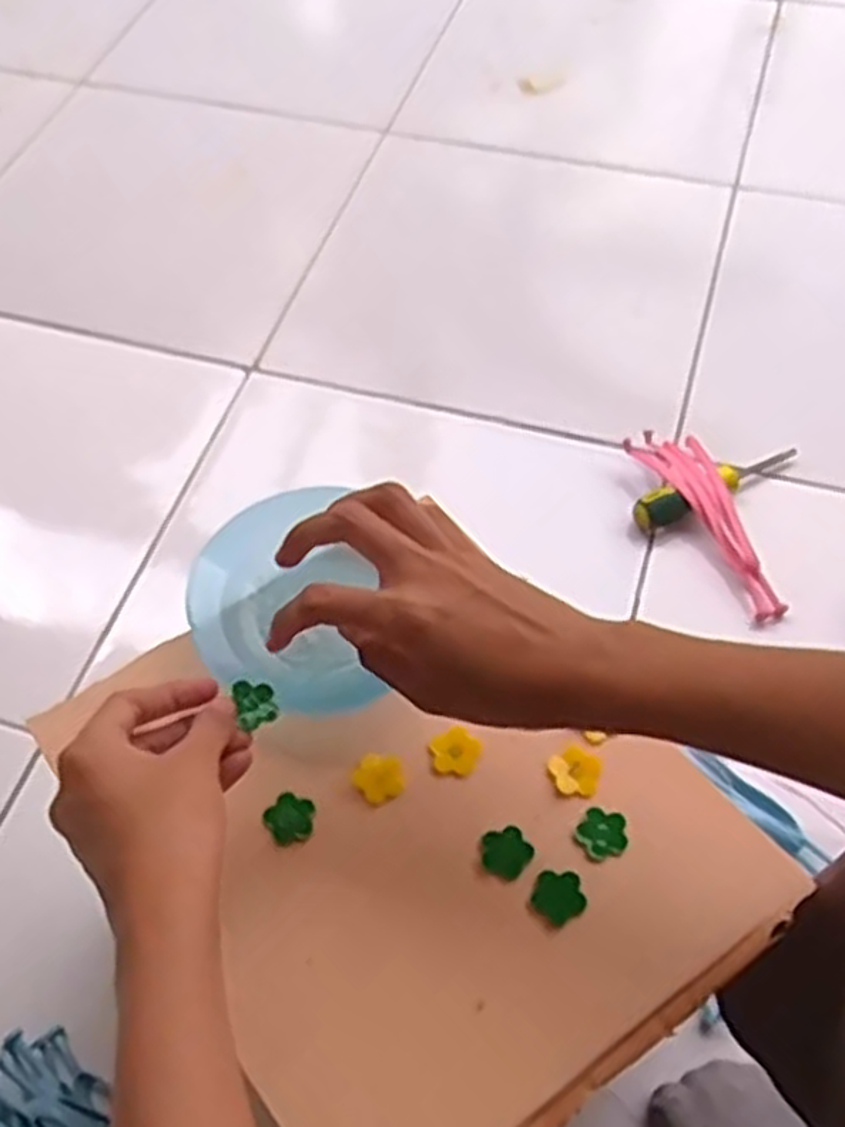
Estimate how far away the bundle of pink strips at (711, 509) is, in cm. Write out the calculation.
Edges: (624, 442), (777, 621)
True span ~ 19.2 cm
Apparent span = sqrt((777 - 624)**2 + (621 - 442)**2) = 235 px
Focal length ~ 1020 px
Distance = focal length * true span / apparent span = 1020 * 19.2 / 235 = 83.3 cm
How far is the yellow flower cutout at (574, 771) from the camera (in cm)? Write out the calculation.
Edges: (546, 770), (601, 770)
True span ~ 2.6 cm
Apparent span = 601 - 546 = 55 px
Distance = focal length * true span / apparent span = 1020 * 2.6 / 55 = 48.2 cm
